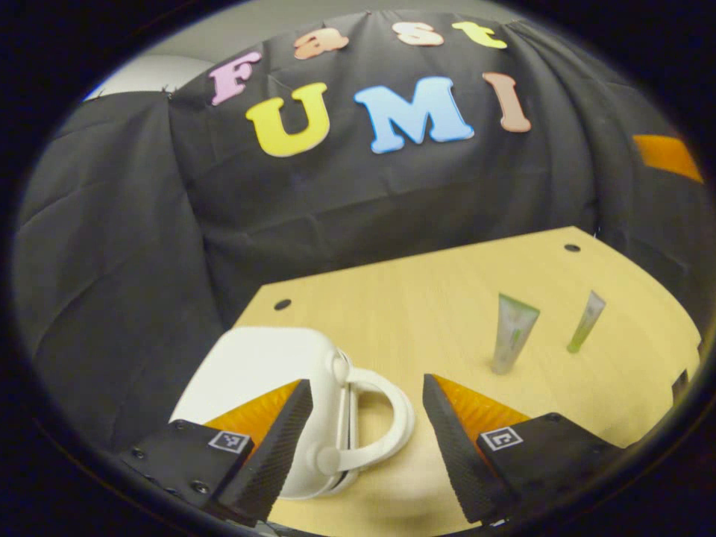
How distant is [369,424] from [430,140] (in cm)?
104.3

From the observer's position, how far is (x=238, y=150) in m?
0.903

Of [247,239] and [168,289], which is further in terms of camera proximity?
[247,239]

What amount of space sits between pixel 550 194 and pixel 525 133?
1.118 feet

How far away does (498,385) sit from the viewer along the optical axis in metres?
0.299

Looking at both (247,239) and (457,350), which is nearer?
(457,350)

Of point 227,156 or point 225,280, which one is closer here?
point 227,156

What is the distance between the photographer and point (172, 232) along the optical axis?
36.81 inches

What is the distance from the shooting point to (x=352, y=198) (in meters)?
0.973

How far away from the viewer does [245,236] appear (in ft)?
3.641

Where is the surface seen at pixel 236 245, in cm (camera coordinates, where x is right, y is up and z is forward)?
(-64.2, 14.3, 113.6)

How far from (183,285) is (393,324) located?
40.99 inches

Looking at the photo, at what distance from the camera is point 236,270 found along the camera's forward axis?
1210 millimetres

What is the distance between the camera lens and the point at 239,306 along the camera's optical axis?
133.9cm

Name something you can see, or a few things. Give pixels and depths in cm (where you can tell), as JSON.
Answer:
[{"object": "small suitcase", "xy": [262, 380]}, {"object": "wooden table", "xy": [426, 298], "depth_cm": 57.0}, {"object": "wider pale green tube", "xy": [514, 332], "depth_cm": 27.3}, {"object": "thin tube", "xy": [585, 322]}]

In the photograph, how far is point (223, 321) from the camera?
46.19 inches

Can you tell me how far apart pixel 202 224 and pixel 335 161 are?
824 millimetres

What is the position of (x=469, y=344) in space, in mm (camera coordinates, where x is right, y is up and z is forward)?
(213, -166, 400)
